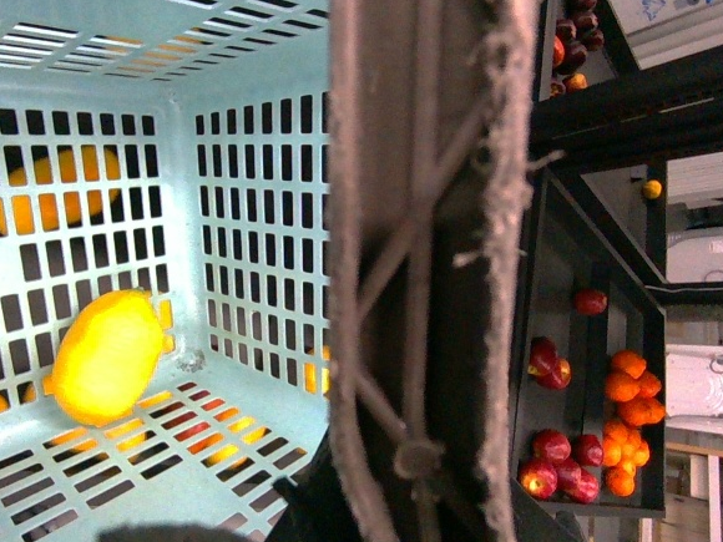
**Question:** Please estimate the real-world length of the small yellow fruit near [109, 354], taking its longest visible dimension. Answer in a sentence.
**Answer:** The longest visible dimension of the small yellow fruit near [109, 354] is 8.4 cm.

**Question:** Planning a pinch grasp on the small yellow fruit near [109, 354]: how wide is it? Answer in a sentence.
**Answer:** To grasp the small yellow fruit near [109, 354], the gripper must open about 5.5 cm.

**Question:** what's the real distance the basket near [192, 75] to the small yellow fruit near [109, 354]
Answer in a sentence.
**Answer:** The distance of the basket near [192, 75] from the small yellow fruit near [109, 354] is about 16.8 cm.

